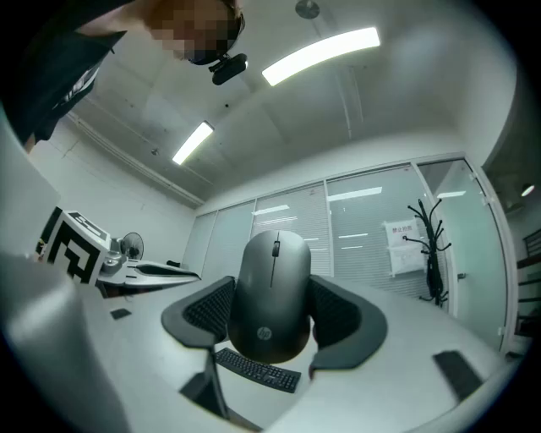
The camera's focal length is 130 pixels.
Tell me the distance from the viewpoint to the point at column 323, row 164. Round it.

1.5 m

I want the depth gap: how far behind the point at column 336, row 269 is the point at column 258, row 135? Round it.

1.1 m

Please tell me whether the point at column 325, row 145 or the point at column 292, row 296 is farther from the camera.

the point at column 325, row 145

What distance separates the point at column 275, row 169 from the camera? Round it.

2.0 m

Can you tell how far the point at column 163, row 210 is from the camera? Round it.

2.6 m

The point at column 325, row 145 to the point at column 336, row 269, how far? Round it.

1.6 m

